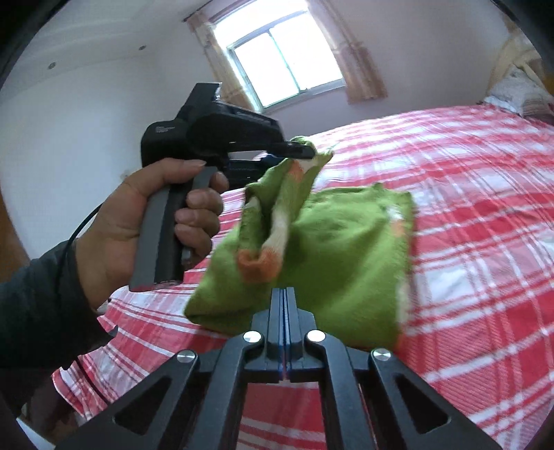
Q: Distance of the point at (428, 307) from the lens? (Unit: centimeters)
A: Approx. 12.8cm.
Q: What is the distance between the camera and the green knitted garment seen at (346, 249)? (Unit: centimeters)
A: Approx. 19.3cm.
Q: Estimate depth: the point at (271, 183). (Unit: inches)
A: Approx. 7.3in.
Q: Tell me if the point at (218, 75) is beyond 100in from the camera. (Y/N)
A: N.
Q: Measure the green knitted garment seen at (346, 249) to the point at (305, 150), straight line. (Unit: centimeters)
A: Approx. 10.5cm.
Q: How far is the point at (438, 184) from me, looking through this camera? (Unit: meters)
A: Approx. 0.248m.
